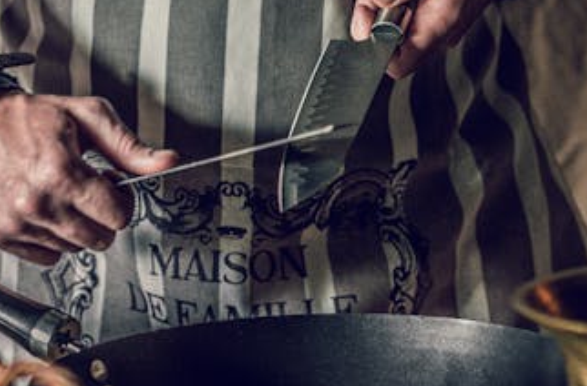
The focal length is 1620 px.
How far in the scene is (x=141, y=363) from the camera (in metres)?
1.10

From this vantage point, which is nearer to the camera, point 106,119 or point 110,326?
point 106,119

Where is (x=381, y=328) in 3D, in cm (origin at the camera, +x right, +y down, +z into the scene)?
(6, 9, 111)

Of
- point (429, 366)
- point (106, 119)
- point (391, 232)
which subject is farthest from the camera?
point (391, 232)

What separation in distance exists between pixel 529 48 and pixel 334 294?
90 cm

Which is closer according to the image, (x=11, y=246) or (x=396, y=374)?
(x=396, y=374)

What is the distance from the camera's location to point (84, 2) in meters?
1.57

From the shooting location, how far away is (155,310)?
1522mm

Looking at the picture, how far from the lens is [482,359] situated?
1.07m

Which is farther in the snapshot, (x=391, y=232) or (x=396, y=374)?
(x=391, y=232)

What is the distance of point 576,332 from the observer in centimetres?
80

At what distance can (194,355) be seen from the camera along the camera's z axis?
1.11 metres

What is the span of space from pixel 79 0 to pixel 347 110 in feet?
1.17

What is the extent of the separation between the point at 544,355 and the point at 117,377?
0.28 meters

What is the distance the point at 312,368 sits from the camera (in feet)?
3.67

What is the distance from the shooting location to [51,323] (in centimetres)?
109

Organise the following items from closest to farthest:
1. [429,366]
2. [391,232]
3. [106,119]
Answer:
[429,366], [106,119], [391,232]

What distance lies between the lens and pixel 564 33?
230 centimetres

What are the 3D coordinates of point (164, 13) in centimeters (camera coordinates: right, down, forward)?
(-12, -17, 153)

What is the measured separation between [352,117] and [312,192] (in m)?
0.09

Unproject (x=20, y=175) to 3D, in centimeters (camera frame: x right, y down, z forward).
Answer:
(-22, -1, 129)

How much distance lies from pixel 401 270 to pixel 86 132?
14.9 inches

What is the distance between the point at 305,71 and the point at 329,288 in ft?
0.67
